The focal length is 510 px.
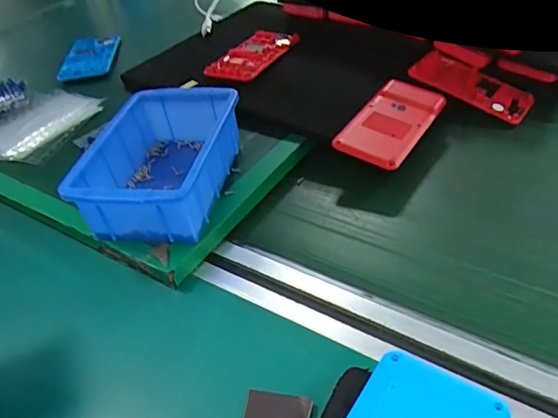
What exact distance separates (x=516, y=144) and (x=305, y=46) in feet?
0.88

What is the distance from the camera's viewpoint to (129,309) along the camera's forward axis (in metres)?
0.37

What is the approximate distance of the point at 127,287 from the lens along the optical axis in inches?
15.13

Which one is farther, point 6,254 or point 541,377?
point 6,254

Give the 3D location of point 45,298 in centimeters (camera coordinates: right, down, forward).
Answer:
(-17.6, 6.8, 39.2)

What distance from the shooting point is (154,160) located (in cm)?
46.4

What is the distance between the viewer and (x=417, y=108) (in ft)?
1.52

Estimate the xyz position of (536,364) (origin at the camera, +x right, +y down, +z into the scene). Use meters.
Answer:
(0.152, 0.092, 0.291)

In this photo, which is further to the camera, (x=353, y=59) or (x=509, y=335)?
(x=353, y=59)

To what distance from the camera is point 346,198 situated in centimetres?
42.9

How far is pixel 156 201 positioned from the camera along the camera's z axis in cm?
35.0

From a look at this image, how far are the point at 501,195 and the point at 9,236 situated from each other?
0.42m

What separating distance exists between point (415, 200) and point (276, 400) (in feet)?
0.68

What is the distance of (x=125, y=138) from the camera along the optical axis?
43.9 cm

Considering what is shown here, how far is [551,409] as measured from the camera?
26.7 centimetres

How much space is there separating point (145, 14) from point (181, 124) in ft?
2.33

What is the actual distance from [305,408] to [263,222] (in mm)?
172

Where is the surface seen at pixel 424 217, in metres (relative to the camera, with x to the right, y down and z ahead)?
(0.117, 0.007, 0.402)

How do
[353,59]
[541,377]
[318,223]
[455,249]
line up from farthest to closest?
[353,59], [318,223], [455,249], [541,377]

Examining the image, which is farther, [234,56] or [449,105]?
[234,56]

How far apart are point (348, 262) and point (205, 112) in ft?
0.61

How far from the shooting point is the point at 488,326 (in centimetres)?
31.6

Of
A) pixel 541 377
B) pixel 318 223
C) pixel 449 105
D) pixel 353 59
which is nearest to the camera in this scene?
pixel 541 377
